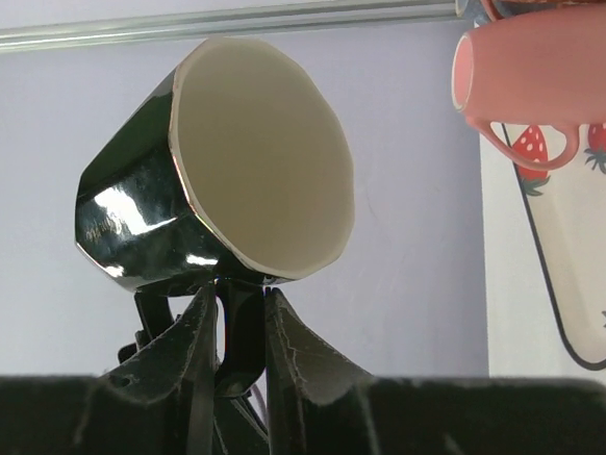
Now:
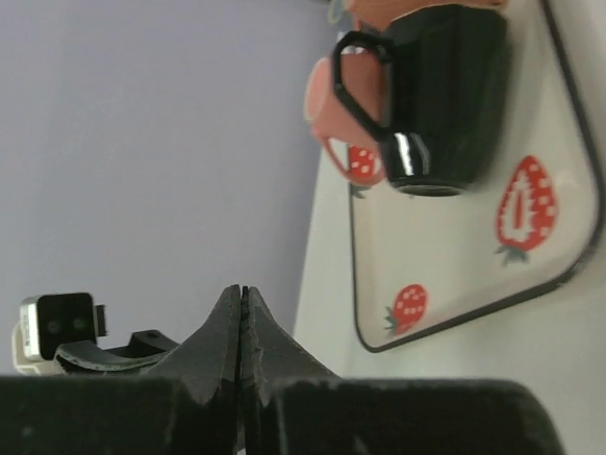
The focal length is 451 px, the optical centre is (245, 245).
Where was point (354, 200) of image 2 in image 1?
[529, 198]
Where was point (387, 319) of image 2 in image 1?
out of view
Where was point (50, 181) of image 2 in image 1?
hidden
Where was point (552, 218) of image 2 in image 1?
out of view
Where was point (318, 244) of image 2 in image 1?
[497, 264]
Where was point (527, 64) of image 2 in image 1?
out of view
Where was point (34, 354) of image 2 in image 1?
hidden
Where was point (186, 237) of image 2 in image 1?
[348, 280]
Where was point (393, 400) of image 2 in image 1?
on the gripper
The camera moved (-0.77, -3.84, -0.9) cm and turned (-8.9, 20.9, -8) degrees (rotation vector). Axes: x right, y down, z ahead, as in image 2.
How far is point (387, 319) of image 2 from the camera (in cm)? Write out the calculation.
Same point in image 1: out of view, so can't triangulate
Estimated depth ≈ 41.0 cm
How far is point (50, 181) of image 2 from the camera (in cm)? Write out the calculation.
Same point in image 1: hidden, so can't triangulate
Estimated depth ≈ 64.2 cm
